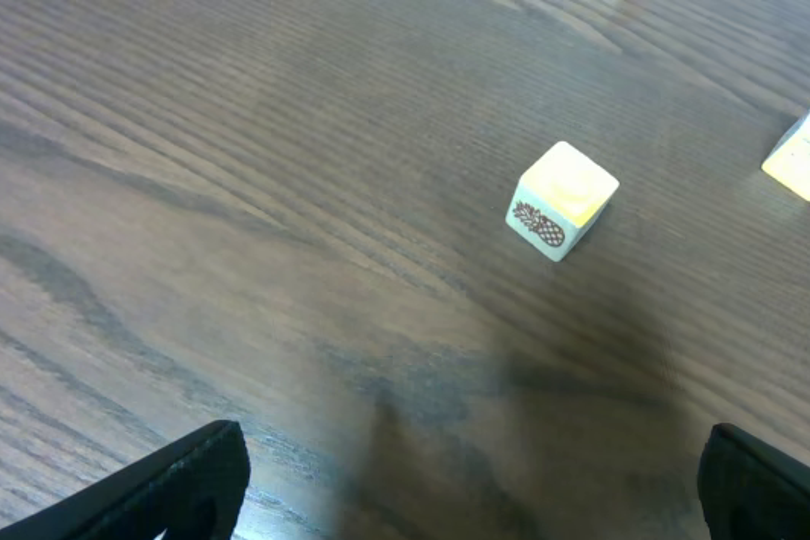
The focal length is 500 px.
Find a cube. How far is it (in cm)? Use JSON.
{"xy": [565, 189], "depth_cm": 18.4}
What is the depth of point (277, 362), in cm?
17.3
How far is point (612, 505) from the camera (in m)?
0.168
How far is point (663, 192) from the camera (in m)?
0.230
